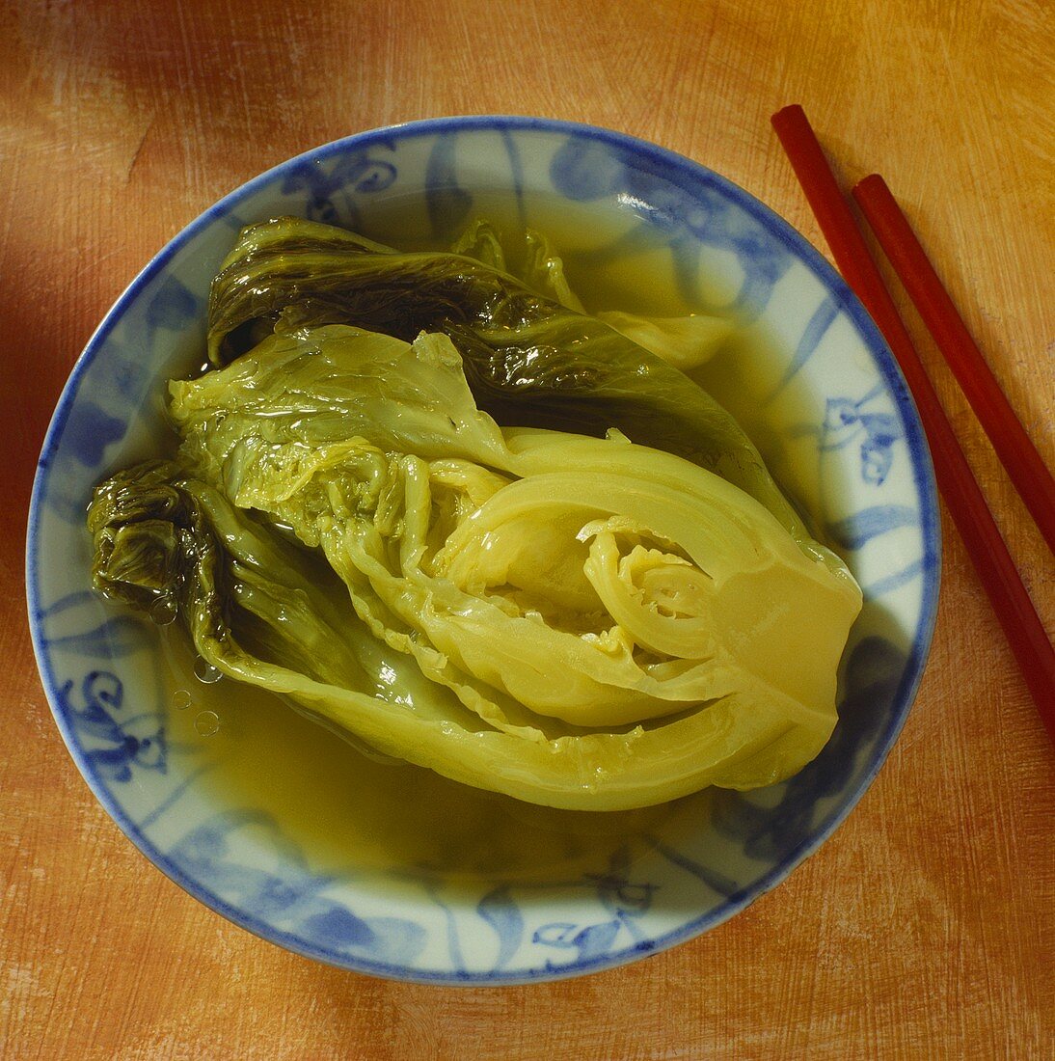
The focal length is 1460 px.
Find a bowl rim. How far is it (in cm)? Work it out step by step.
Pixel: (662, 166)
Edges: (51, 707), (909, 394)
Span in the image = √((909 − 51)² + (707 − 394)²) = 913 px
True span ≈ 18.9 cm
Distance from the camera = focal length × true span / span in the image = 1460 × 18.9 / 913 = 30.2 cm
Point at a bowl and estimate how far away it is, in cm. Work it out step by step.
Pixel: (421, 824)
Edges: (199, 893), (802, 244)
Span in the image = √((802 − 199)² + (893 − 244)²) = 886 px
True span ≈ 19.0 cm
Distance from the camera = focal length × true span / span in the image = 1460 × 19.0 / 886 = 31.3 cm
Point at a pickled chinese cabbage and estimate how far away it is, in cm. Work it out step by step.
Pixel: (476, 565)
Edges: (116, 476), (831, 709)
Span in the image = √((831 − 116)² + (709 − 476)²) = 752 px
True span ≈ 15.5 cm
Distance from the camera = focal length × true span / span in the image = 1460 × 15.5 / 752 = 30.1 cm
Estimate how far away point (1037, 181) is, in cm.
35.4
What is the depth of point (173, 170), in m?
0.360
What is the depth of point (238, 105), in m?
0.361
